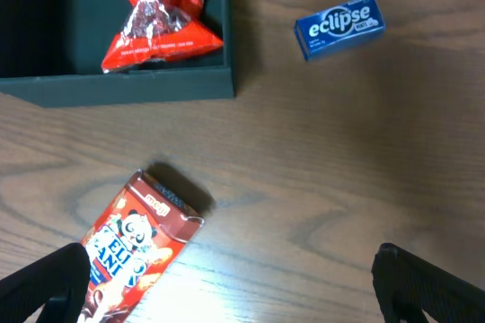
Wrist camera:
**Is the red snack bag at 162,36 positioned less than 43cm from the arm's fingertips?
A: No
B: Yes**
B

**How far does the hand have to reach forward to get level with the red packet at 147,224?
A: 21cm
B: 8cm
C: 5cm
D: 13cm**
D

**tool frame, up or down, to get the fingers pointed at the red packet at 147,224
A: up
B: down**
B

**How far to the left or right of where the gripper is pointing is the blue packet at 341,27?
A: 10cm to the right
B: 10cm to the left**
A

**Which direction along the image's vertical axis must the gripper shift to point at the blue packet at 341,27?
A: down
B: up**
B

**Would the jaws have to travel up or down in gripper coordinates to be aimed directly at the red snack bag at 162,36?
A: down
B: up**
B

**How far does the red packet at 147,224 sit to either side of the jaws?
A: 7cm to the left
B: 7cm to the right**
A

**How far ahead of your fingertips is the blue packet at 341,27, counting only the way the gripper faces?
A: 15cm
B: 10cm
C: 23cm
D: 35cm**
C

